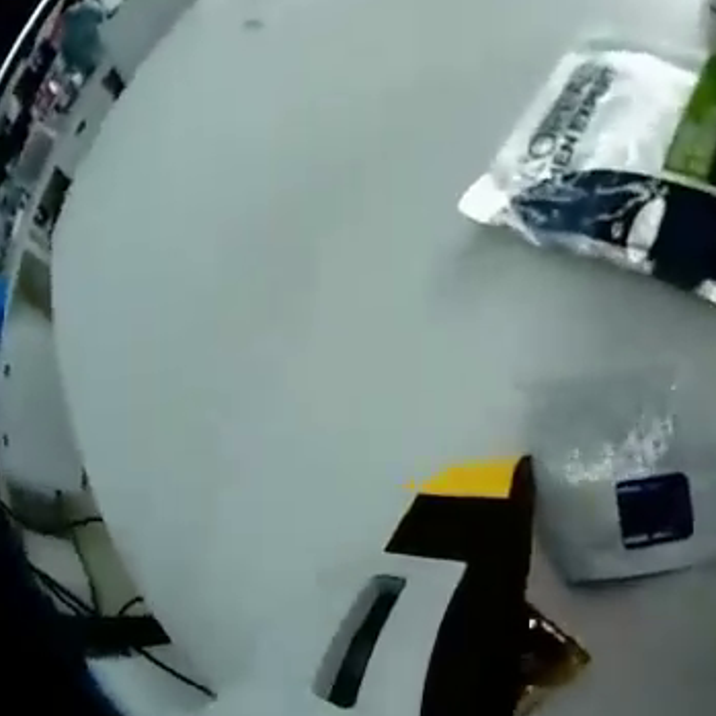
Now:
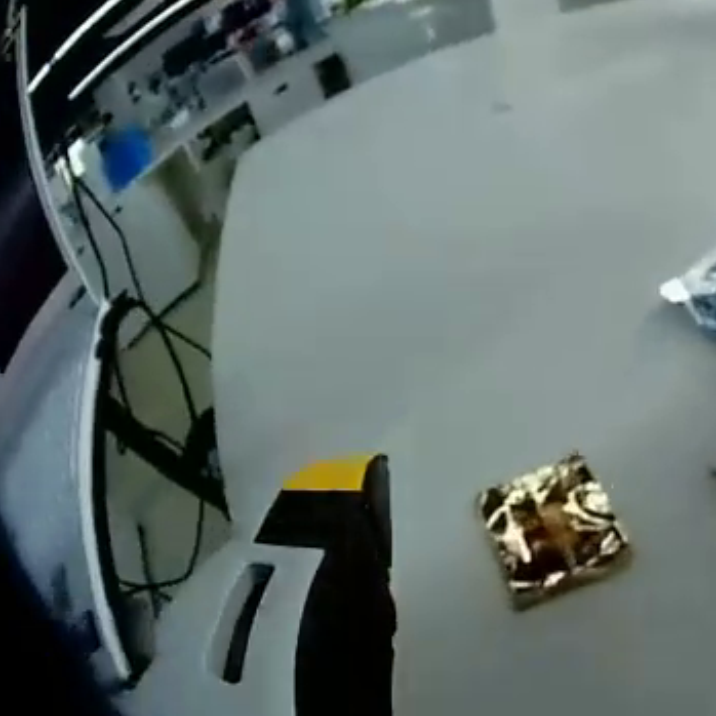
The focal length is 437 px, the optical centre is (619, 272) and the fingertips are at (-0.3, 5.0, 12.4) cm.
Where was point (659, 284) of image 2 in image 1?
[460, 196]
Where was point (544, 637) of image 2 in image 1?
out of view
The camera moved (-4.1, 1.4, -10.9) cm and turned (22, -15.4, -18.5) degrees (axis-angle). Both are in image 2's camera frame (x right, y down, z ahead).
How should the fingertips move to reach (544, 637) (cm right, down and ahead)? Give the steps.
In image 1: out of view, so can't triangulate
Depth ≈ 13.8 cm
Right of the camera ≈ -3.3 cm
Down from the camera ≈ 15.9 cm
From the fingertips = (right, down, depth) - fingertips = (-3.3, 15.9, 13.8) - (-0.3, 5.0, 12.4) = (-3.0, 10.9, 1.4) cm
Would closing now pinch that exact spot? no
